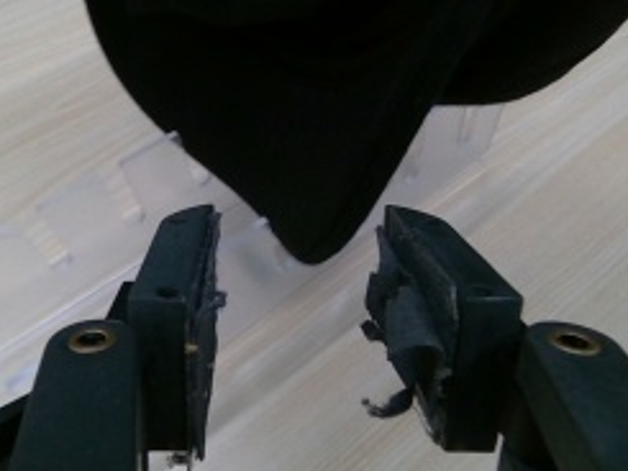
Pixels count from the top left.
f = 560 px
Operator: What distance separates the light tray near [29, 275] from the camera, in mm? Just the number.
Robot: 226
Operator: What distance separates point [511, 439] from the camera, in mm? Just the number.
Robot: 81
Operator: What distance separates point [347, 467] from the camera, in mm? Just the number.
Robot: 225
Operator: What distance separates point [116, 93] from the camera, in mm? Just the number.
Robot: 361
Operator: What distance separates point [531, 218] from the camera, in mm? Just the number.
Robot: 300
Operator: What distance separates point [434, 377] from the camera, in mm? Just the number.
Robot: 86
